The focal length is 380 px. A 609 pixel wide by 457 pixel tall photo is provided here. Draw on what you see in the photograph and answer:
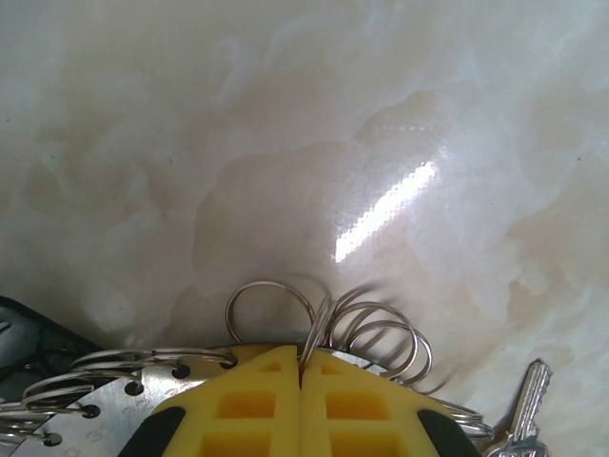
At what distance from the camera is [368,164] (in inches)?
3.29

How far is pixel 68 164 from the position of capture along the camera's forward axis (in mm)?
74

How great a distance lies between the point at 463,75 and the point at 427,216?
3.2cm

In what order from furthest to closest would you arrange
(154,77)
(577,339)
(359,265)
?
(577,339), (359,265), (154,77)

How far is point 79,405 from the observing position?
90 mm

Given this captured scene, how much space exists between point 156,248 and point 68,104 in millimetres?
33

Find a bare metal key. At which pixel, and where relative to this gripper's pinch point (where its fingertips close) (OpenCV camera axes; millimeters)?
(526,406), offset (78, 26, 34)

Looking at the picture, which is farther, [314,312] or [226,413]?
[314,312]

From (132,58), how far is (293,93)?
31 mm

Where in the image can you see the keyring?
(143, 395)

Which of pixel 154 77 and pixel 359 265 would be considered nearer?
pixel 154 77

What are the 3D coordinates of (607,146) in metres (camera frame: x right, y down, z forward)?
(0.076, -0.021, 0.091)

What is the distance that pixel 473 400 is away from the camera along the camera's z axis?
12.3 cm

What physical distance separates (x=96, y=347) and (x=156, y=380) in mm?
17

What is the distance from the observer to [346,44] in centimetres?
7.3

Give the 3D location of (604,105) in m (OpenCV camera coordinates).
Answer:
(0.071, -0.029, 0.086)

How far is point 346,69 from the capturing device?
0.075 metres

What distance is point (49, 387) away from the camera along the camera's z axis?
90 mm

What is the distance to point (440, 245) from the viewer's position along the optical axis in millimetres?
95
